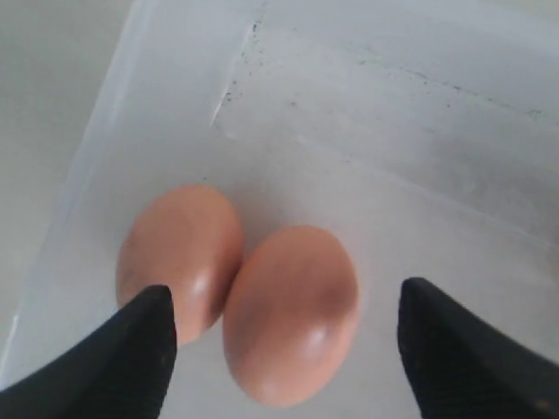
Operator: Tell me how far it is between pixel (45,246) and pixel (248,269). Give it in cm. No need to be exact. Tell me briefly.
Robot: The segment joining pixel (45,246) and pixel (248,269) has a length of 12 centimeters.
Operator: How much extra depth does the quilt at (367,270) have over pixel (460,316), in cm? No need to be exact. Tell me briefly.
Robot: I can't tell, because I don't see any quilt.
